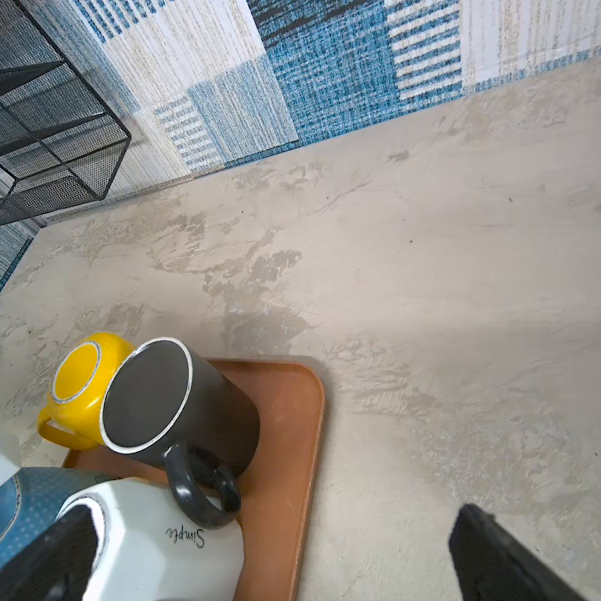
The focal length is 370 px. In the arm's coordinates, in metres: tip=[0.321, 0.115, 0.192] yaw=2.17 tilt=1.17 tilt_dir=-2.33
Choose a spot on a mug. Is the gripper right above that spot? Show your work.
Mug: pixel (177, 417)
Spot straight below the gripper: (397, 580)
Offset right in the picture ≈ -0.099 m
Offset up in the picture ≈ 0.076 m
Picture right, in the arm's axes = (cos(yaw), sin(yaw)) = (cos(2.17), sin(2.17)) = (-0.564, 0.826)
Picture up, in the arm's axes = (-sin(yaw), cos(yaw)) = (-0.826, -0.564)
Move = offset right · picture right + offset up · picture up = -0.099 · (-0.564, 0.826) + 0.076 · (-0.826, -0.564) = (-0.007, -0.125) m
Target = tip + move = (0.321, 0.115) + (-0.007, -0.125) = (0.314, -0.010) m
Distance to move = √((-0.007)² + (-0.125)²) = 0.125 m
Lined up (within 0.02 m)? 0.125 ≥ 0.02, so no
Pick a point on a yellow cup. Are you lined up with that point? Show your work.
Yellow cup: pixel (69, 419)
Spot straight below the gripper: (397, 580)
Offset right in the picture ≈ -0.207 m
Offset up in the picture ≈ 0.097 m
Picture right, in the arm's axes = (cos(yaw), sin(yaw)) = (cos(2.17), sin(2.17)) = (-0.564, 0.826)
Picture up, in the arm's axes = (-sin(yaw), cos(yaw)) = (-0.826, -0.564)
Move = offset right · picture right + offset up · picture up = -0.207 · (-0.564, 0.826) + 0.097 · (-0.826, -0.564) = (0.037, -0.226) m
Target = tip + move = (0.321, 0.115) + (0.037, -0.226) = (0.358, -0.111) m
Distance to move = √(0.037² + (-0.226)²) = 0.229 m
Lined up (within 0.02 m)? 0.229 ≥ 0.02, so no
